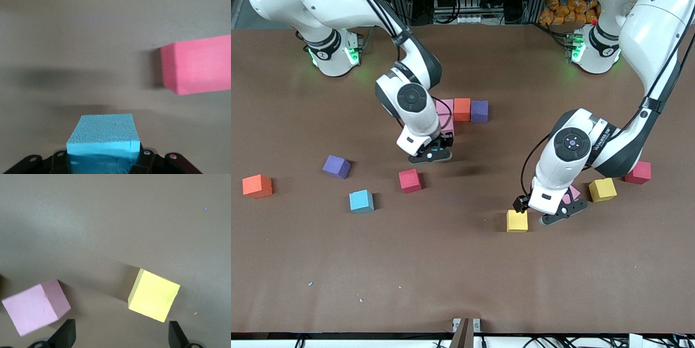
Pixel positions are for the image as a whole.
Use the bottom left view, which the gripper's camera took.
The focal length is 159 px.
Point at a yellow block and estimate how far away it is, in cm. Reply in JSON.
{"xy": [154, 295], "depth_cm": 23.9}
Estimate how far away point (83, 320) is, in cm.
29.8
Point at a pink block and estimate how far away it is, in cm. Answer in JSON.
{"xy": [34, 306], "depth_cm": 23.4}
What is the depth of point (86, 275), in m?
0.292
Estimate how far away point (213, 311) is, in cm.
30.6
